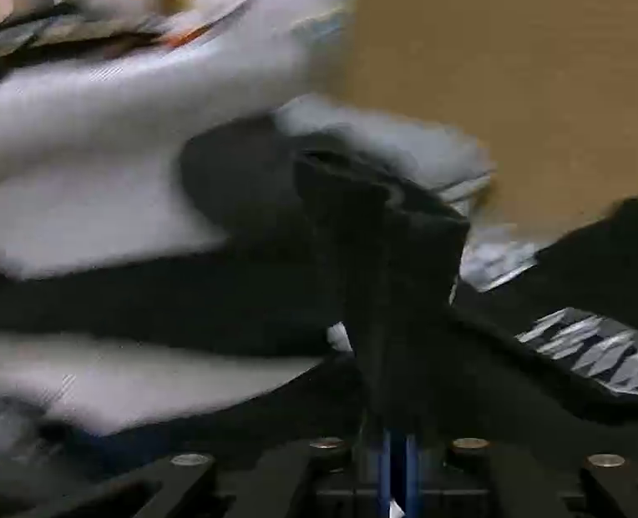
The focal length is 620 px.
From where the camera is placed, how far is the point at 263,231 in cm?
50.8

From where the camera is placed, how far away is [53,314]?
43.6 centimetres

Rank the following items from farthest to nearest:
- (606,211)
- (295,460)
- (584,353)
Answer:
(606,211)
(584,353)
(295,460)

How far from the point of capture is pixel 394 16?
2.148ft

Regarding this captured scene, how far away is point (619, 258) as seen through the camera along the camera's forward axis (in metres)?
0.406

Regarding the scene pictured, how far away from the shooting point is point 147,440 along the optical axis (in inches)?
12.40

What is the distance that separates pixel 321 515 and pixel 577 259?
38.0cm

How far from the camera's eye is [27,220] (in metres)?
0.547

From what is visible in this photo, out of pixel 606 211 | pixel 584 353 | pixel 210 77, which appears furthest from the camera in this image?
pixel 210 77

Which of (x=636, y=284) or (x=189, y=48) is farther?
(x=189, y=48)

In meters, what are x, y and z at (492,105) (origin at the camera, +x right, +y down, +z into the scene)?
(0.166, -0.151, 0.574)

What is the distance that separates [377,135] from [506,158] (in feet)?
0.417

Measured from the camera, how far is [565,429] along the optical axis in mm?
290

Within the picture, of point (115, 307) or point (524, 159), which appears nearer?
point (115, 307)

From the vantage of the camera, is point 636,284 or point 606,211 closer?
point 636,284

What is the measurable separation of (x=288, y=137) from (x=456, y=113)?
175 mm

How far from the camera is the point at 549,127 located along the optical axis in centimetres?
52.8

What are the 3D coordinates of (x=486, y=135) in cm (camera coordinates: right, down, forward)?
(16.2, -12.2, 58.3)

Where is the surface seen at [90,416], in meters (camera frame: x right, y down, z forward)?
(-0.137, 0.091, 0.343)

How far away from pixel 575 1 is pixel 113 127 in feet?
1.490

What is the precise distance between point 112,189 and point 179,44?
0.716 feet

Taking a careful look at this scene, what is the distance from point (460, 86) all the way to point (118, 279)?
37.9 cm

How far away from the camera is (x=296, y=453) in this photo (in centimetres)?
9.6
